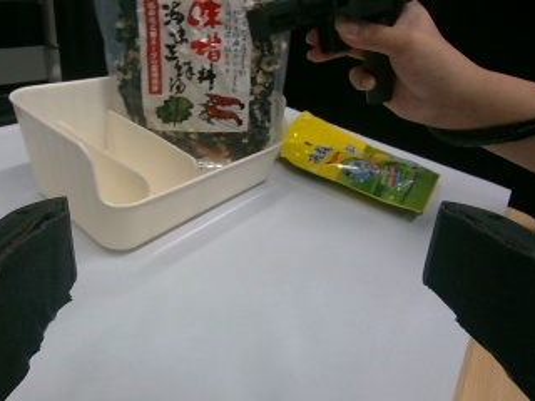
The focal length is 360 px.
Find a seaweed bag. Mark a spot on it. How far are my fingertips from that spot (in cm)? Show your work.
Where the fingertips would meet: pixel (246, 224), depth ≈ 11.4 cm
Seaweed bag: pixel (199, 77), depth ≈ 33.5 cm
Forward = object depth - fingertip depth = 33.5 - 11.4 = 22.1 cm
Right of the fingertips ≈ -2.4 cm
Down from the fingertips ≈ -12.1 cm
Straight-line distance = √(forward² + right² + down²) = √(22.1² + (-2.4)² + (-12.1)²) = 25.3 cm
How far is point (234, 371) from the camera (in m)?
0.215
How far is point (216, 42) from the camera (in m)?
0.324
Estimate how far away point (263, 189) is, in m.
0.396
